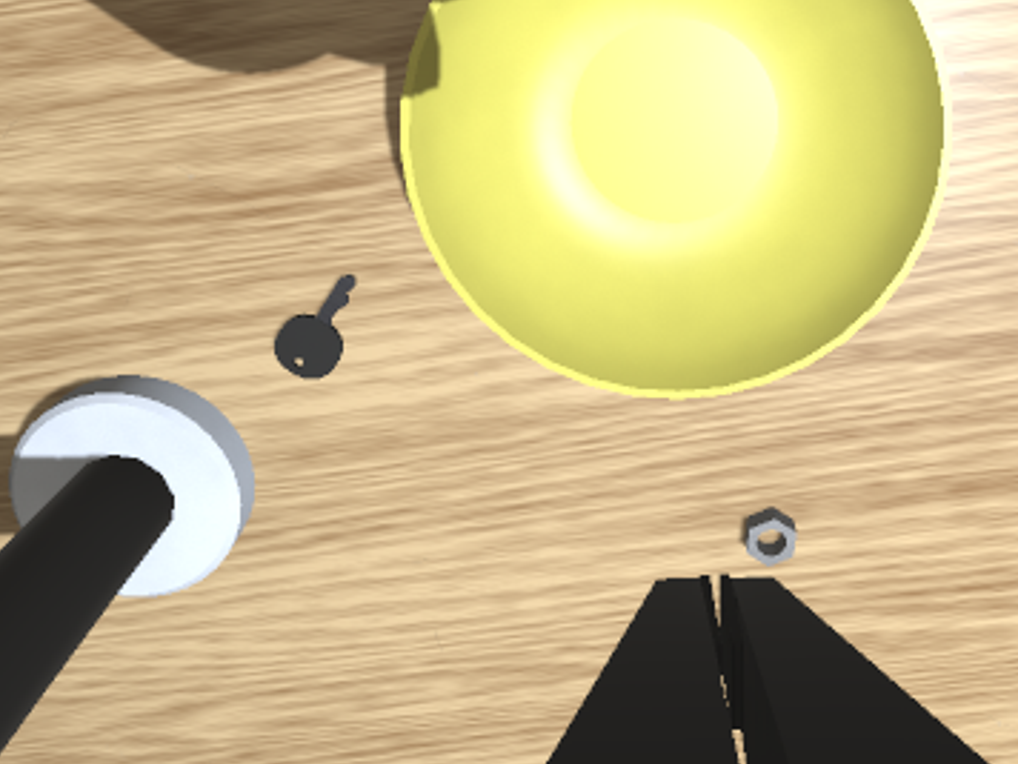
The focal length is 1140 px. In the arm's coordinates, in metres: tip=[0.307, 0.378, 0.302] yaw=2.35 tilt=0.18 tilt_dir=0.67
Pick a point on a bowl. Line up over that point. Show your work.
Bowl: pixel (676, 127)
Where the gripper would land: (672, 135)
Offset right in the image ≈ 0.001 m
Offset up in the image ≈ 0.003 m
Image right, in the arm's axes = (cos(yaw), sin(yaw)) = (cos(2.35), sin(2.35)) = (-0.703, 0.711)
Image up, in the arm's axes = (-sin(yaw), cos(yaw)) = (-0.711, -0.703)
Move = offset right * image right + offset up * image up = 0.001 * (-0.703, 0.711) + 0.003 * (-0.711, -0.703) = (-0.003, -0.001) m
New position = tip + move = (0.307, 0.378) + (-0.003, -0.001) = (0.304, 0.377) m
Distance to move = sqrt((-0.003)^2 + (-0.001)^2) = 0.003 m
Lined up before the move (within 0.02 m)? 0.003 < 0.02, so yes
